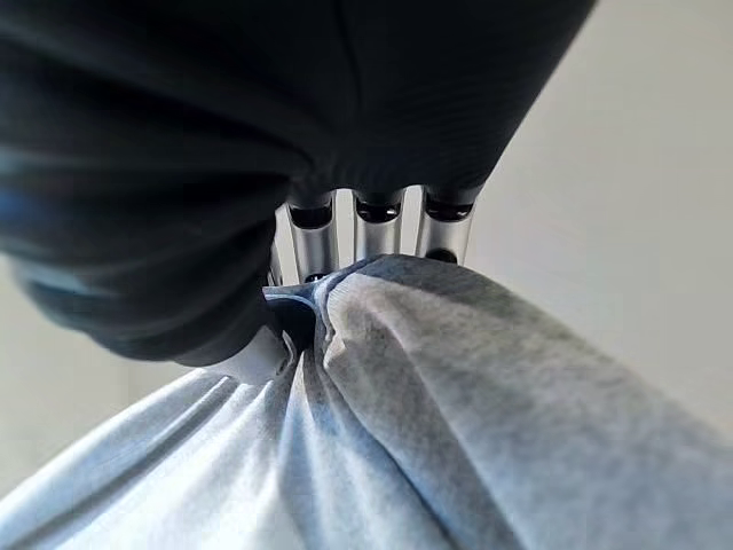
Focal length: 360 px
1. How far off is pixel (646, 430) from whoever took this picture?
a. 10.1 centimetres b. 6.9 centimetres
b.
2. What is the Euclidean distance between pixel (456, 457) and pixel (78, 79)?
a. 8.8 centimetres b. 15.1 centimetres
a.
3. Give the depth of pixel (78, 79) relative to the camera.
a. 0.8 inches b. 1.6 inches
b.
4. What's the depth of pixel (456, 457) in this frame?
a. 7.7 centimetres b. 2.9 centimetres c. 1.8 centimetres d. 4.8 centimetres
a.
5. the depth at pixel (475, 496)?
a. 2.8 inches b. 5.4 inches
a.
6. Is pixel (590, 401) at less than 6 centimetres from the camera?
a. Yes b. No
b.
